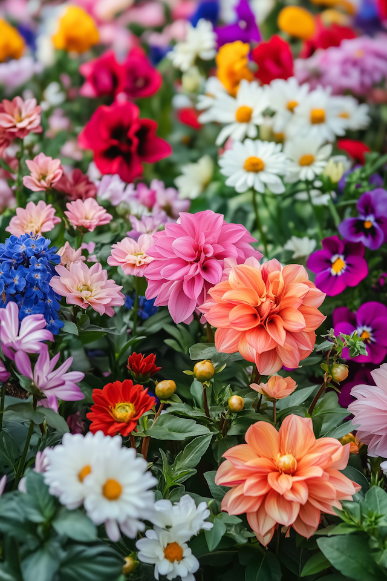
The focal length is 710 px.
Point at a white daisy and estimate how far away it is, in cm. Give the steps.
Location: (120, 492)
Edge pixels: (116, 541), (120, 448)
Apparent size = √((120 − 116)² + (541 − 448)²) = 93 px
Actual size ≈ 6.0 cm
Depth = focal length × actual size ÷ apparent size = 710 × 6.0 ÷ 93 = 45.8 cm
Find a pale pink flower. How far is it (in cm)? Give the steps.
Location: (87, 287)
Edge pixels: (53, 276), (123, 302)
Apparent size = √((123 − 53)² + (302 − 276)²) = 75 px
Actual size ≈ 6.1 cm
Depth = focal length × actual size ÷ apparent size = 710 × 6.1 ÷ 75 = 57.7 cm
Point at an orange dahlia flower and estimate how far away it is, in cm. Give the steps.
Location: (285, 477)
Edge pixels: (216, 483), (344, 467)
Apparent size = √((344 − 216)² + (483 − 467)²) = 129 px
Actual size ≈ 9.4 cm
Depth = focal length × actual size ÷ apparent size = 710 × 9.4 ÷ 129 = 51.7 cm
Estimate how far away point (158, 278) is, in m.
0.580
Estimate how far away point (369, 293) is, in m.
0.779
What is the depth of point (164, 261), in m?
0.582
